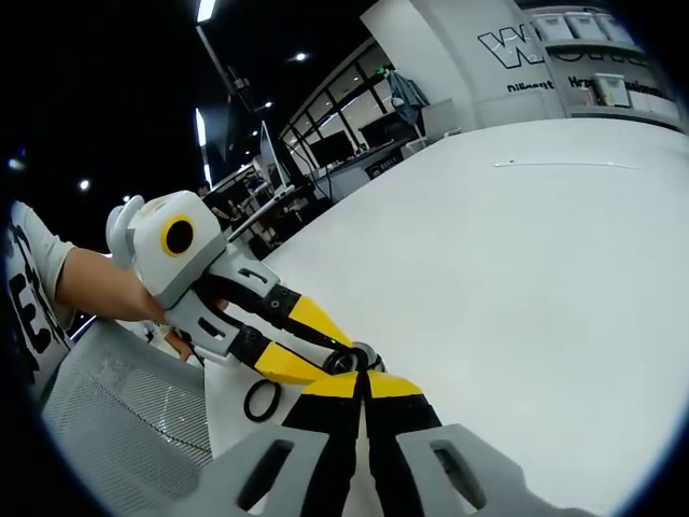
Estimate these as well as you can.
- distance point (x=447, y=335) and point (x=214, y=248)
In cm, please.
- About 18.1 cm, straight-line.
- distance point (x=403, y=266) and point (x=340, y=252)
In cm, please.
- About 13.7 cm, straight-line.
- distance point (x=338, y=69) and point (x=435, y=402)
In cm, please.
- About 414.2 cm, straight-line.
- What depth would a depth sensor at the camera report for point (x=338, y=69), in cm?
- 267.9 cm, roughly.
